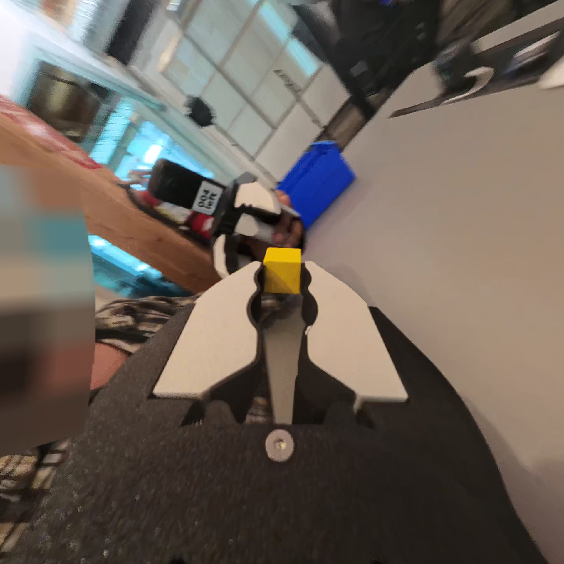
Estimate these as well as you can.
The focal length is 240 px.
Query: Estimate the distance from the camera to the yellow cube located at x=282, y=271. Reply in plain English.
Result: It's about 0.129 m away.
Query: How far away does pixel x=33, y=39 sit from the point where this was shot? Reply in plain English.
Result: 1.550 m or so.
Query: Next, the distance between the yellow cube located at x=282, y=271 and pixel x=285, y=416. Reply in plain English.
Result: Best guess: 0.290 m.
